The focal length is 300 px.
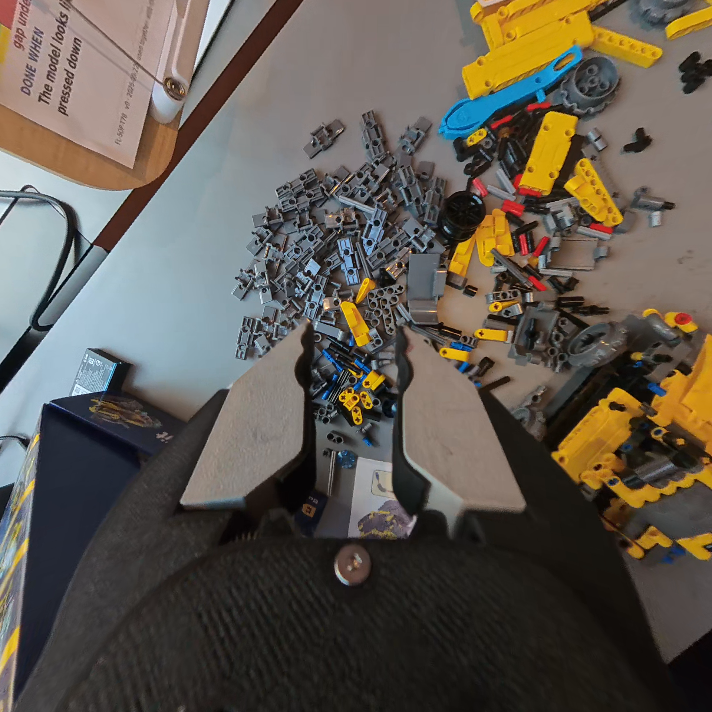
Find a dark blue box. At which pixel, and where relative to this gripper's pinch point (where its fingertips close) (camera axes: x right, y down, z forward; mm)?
(88, 462), offset (-177, 86, 46)

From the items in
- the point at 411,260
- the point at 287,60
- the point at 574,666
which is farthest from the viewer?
the point at 287,60

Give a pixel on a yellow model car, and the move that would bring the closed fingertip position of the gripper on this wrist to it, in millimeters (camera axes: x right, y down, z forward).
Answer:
[635,424], offset (179, 58, 38)

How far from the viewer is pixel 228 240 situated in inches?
10.66

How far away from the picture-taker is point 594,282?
232 mm

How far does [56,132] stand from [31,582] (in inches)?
8.95

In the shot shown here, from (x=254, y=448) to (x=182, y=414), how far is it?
0.825ft

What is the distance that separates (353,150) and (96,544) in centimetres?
29.3

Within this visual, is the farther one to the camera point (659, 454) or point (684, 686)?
point (684, 686)

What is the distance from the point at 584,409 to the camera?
0.709 ft

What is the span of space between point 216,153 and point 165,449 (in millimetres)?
295

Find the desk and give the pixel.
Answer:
(185, 277)

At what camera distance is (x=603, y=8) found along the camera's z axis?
0.224 metres

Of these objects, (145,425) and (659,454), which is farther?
(145,425)

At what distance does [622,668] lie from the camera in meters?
0.041

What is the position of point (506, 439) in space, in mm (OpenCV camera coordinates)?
(39, 22, 77)

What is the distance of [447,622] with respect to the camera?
44 millimetres

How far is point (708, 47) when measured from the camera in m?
0.217

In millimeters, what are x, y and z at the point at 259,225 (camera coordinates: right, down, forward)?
(-82, -112, 255)

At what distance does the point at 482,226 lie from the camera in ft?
0.775
